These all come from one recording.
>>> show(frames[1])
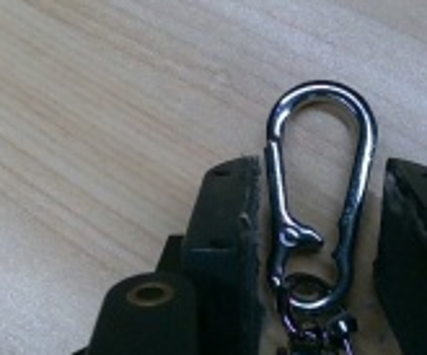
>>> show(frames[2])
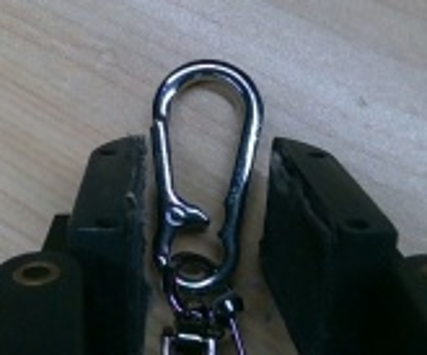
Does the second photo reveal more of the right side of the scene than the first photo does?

yes

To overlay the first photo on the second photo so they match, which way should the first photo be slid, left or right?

left

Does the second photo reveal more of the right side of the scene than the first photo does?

yes

